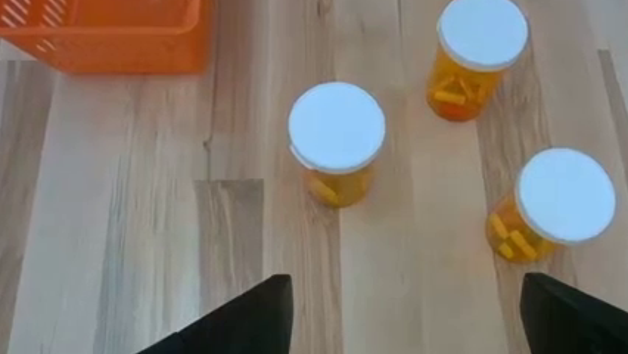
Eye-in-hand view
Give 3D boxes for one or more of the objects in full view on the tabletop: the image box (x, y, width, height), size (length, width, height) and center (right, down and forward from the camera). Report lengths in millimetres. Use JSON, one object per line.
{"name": "orange pill bottle", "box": [289, 83, 97, 125], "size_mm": [44, 43, 66], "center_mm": [12, -11, 254]}

